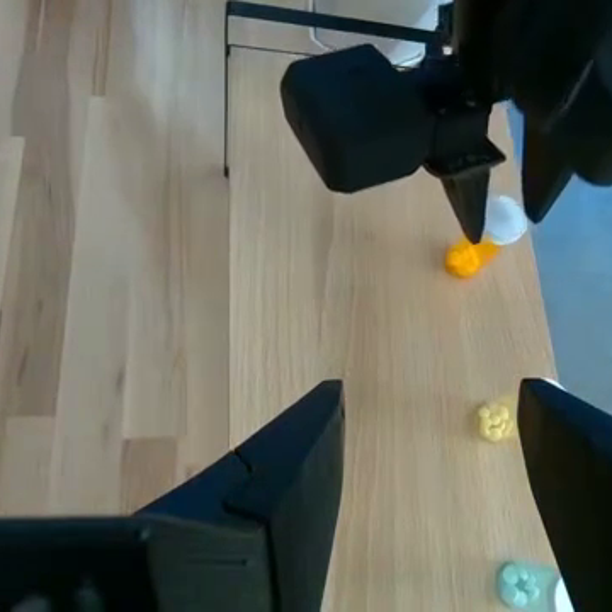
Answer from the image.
If this photo were rotated 180 degrees, would the orange bottle at <466, 257> end up left of centre?
[A] yes
[B] no
A

After turning this image 90 degrees to the right, is the orange bottle at <466, 257> in the top or bottom half?
[A] top
[B] bottom
B

If you stood opposite the camera facing the lens, which side is the yellow bottle at <493, 422> on, left or right?
[A] right
[B] left
B

